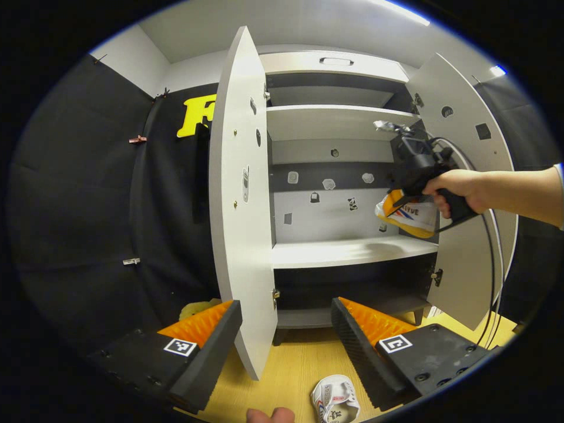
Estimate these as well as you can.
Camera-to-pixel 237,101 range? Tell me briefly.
210 mm or so.
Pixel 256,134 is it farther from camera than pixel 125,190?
Nope
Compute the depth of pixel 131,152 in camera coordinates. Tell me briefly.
The depth is 724 mm.
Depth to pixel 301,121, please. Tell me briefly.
Looks like 513 mm.
